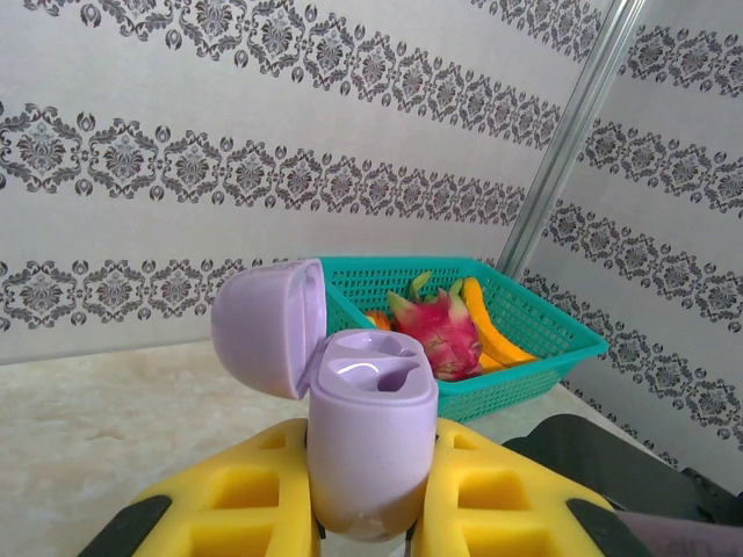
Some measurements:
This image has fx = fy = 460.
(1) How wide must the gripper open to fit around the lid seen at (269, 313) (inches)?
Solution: about 0.9 inches
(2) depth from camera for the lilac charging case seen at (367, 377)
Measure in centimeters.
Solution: about 7.9 centimeters
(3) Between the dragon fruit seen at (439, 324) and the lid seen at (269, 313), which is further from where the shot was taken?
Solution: the dragon fruit
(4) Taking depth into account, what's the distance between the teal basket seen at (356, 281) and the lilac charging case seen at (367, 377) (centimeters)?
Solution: about 54.2 centimeters
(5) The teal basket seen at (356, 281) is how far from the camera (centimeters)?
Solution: about 62.0 centimeters
